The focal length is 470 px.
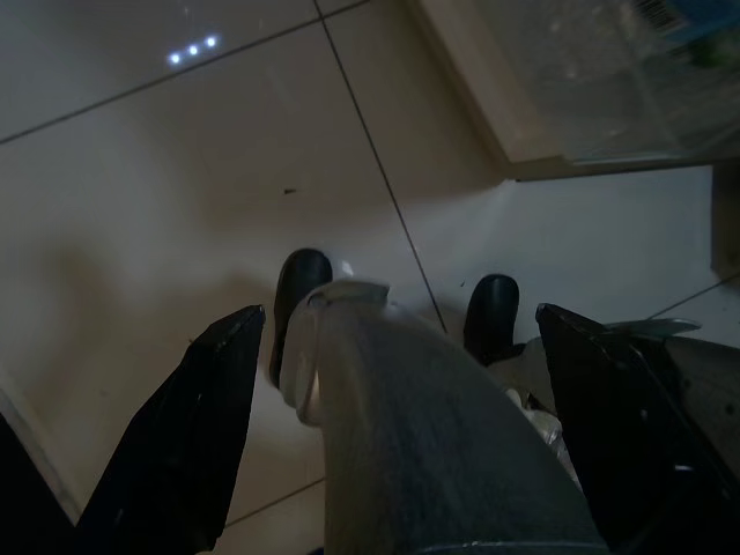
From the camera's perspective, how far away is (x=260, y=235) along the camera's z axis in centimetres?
62.6

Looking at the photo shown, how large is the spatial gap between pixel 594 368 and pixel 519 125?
49.5 centimetres

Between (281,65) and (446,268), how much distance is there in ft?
1.152

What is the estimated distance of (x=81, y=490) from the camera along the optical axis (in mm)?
627

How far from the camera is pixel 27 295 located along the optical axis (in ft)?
1.929

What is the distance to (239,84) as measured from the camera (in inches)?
23.48

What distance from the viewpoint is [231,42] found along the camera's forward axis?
0.587 metres

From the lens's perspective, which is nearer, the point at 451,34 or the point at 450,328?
the point at 451,34

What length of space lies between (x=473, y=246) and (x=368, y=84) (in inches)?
10.44

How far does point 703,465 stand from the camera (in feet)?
0.215

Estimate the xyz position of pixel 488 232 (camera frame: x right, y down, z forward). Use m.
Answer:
(0.167, -0.057, 0.676)

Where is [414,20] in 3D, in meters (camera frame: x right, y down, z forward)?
(0.055, -0.328, 0.607)

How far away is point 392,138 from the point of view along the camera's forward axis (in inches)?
24.80

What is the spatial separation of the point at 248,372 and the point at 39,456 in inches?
26.46

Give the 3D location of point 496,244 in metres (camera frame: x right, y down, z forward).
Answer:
(0.181, -0.041, 0.682)

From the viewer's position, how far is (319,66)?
60.5cm

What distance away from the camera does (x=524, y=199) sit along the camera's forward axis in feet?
2.246

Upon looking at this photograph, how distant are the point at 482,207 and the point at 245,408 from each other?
60.8 centimetres

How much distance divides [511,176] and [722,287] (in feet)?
1.461
